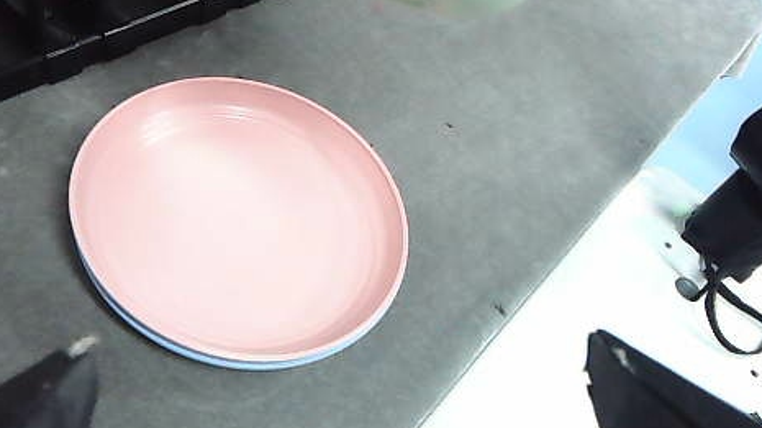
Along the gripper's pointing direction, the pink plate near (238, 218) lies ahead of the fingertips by 322 mm.
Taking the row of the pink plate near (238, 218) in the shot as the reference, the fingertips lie below it.
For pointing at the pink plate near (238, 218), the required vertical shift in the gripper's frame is down.
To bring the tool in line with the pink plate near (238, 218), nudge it left.
